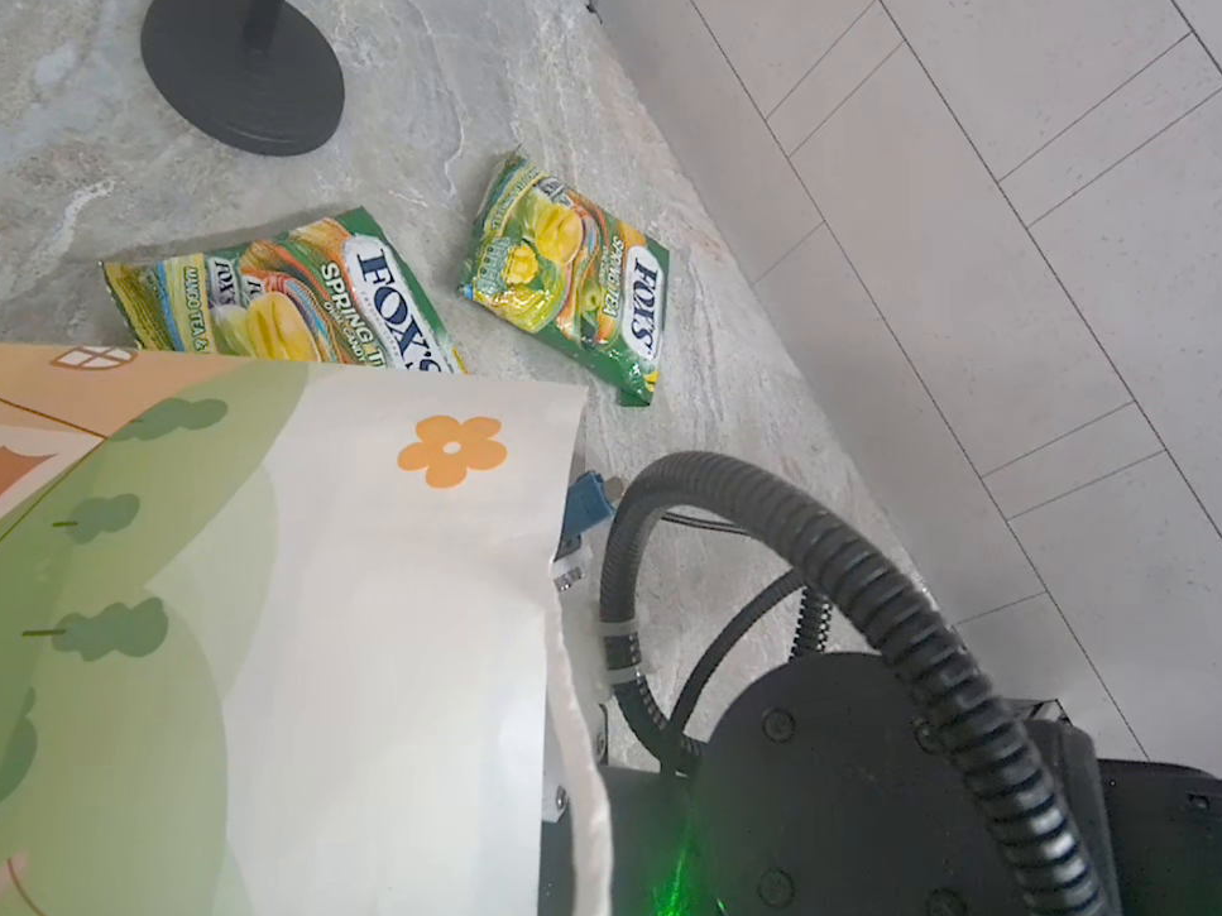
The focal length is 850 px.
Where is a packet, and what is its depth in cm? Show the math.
Location: (561, 265)
Edge pixels: (479, 215), (659, 336)
Size in the image = sqrt((659 - 479)^2 + (336 - 215)^2) = 217 px
True size: about 14.5 cm
Depth = focal length * true size / size in the image = 850 * 14.5 / 217 = 56.8 cm
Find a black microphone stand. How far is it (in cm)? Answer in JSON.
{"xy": [240, 61], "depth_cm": 48.5}
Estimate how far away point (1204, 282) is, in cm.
54.7
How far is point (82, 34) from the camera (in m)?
0.446
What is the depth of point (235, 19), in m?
0.495
